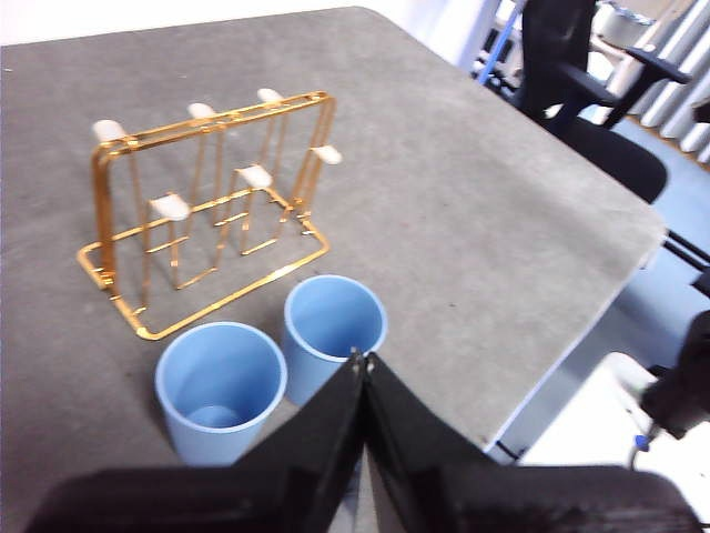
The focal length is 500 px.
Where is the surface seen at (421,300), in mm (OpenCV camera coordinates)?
(67, 38, 585)

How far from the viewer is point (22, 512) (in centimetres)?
34.7

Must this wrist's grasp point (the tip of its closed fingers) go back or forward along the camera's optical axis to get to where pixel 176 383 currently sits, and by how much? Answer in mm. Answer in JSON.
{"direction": "forward", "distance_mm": 234}

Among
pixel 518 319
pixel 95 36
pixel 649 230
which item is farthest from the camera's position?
pixel 649 230

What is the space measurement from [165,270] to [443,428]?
0.472 m

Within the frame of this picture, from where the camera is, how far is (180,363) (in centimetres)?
35.9

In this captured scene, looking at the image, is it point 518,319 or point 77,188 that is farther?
point 518,319

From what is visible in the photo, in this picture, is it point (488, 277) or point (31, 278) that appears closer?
point (31, 278)

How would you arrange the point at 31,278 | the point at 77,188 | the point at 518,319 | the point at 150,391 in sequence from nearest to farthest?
the point at 150,391 < the point at 31,278 < the point at 77,188 < the point at 518,319

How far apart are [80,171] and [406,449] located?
59.3 centimetres

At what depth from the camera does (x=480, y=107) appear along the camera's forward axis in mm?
951

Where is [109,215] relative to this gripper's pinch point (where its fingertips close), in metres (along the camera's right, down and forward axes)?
(-0.195, -0.066, 0.257)

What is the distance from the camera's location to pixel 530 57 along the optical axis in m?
1.519

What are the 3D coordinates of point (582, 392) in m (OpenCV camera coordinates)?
(0.242, 0.138, 0.558)

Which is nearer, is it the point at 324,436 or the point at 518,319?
the point at 324,436

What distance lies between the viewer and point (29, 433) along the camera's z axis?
0.381m

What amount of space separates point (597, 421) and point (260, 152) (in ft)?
1.704

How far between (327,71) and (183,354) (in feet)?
2.153

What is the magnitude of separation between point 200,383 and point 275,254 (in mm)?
204

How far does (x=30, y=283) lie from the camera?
46.0 centimetres

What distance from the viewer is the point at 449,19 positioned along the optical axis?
142.1cm

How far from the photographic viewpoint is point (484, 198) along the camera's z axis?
0.758 metres

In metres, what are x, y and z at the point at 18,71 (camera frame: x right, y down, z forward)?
(-0.437, -0.248, 0.638)

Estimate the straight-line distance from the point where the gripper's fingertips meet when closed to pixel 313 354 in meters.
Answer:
0.252

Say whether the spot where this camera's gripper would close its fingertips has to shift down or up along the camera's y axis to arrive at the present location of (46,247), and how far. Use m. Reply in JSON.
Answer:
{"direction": "up", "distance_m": 0.047}

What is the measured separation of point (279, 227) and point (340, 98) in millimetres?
340

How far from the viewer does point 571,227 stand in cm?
77.4
